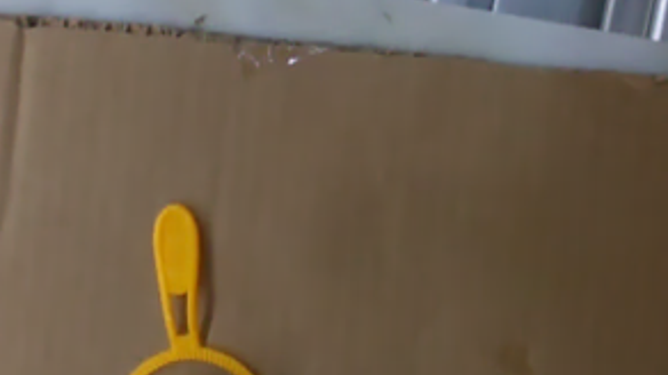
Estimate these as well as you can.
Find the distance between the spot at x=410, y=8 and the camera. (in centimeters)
38 centimeters.
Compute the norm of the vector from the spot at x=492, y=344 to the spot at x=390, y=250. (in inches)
2 inches.
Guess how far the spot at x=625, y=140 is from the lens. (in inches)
15 inches.
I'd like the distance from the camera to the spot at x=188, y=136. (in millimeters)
374 millimeters.
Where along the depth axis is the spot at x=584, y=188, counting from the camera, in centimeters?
37 centimeters.
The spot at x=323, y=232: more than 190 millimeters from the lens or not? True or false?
True.
